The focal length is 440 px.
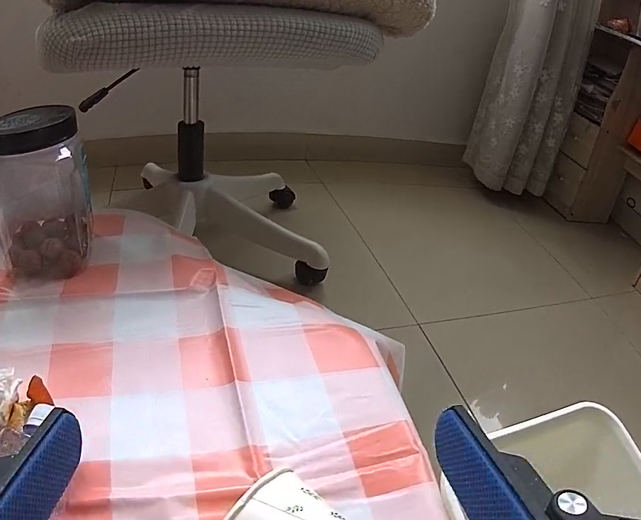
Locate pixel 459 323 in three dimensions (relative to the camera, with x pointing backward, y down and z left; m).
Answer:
(-0.843, 0.122, -0.282)

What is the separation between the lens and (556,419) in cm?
33.5

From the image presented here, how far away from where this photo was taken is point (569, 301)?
38.78 inches

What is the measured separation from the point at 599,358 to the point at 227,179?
3.004 feet

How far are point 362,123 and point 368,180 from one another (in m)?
0.210

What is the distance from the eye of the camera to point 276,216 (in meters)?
1.064

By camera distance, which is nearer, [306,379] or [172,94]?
[306,379]

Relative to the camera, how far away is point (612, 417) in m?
0.337

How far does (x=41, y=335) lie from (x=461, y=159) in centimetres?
151.6

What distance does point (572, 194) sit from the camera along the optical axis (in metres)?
1.366

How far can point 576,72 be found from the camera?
115.9 centimetres

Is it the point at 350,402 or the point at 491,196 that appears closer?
the point at 350,402

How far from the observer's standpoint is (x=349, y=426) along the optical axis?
0.306 metres

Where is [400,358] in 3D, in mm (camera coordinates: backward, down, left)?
(-489, 111, -93)

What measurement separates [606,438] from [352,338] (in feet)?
0.925

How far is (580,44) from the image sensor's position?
110.0cm

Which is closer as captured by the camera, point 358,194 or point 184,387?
point 184,387
